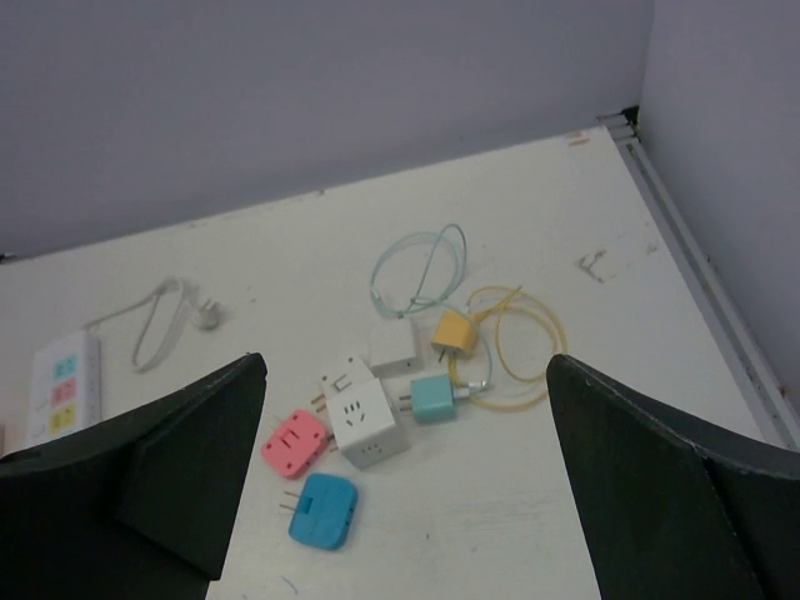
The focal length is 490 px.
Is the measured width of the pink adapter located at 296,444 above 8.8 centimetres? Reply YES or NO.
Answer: NO
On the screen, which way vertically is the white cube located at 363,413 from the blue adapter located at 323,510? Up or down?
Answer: up
